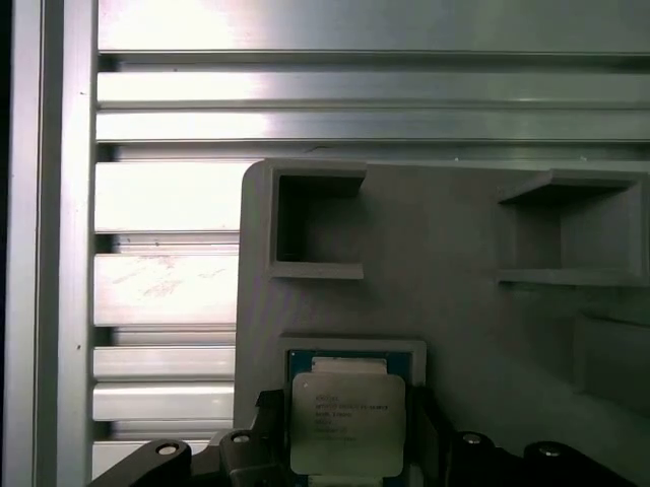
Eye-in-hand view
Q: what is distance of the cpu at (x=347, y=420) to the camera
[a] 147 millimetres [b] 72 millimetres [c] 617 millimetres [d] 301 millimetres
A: a
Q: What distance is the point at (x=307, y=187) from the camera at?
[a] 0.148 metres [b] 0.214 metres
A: a
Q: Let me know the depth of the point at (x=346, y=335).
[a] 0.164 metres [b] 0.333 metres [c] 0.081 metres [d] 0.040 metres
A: a
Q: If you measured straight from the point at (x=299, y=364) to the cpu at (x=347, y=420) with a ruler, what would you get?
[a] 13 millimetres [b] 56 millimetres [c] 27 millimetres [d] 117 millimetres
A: c
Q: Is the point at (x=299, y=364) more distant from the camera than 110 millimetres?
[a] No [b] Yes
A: b
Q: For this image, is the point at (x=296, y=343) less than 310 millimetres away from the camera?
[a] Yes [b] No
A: a
